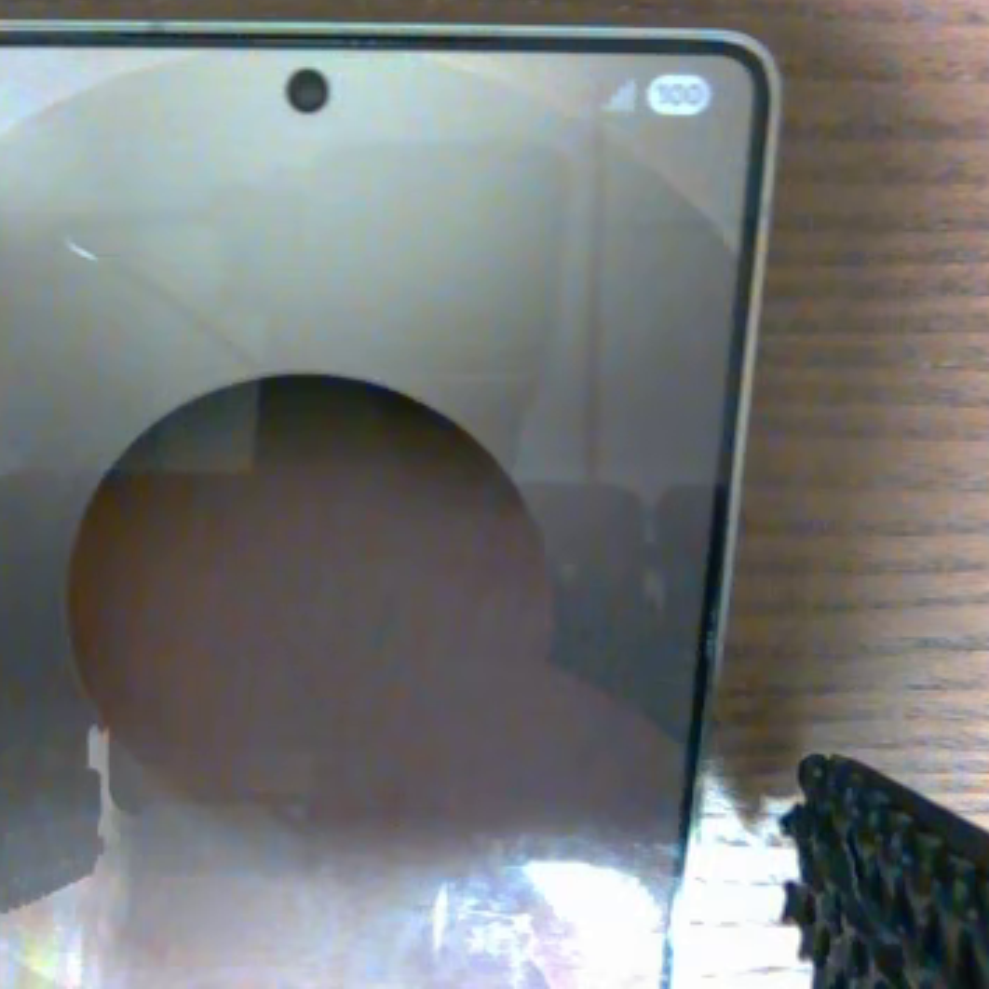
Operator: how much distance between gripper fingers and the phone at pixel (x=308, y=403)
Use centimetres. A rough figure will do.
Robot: Estimated at 4 cm.
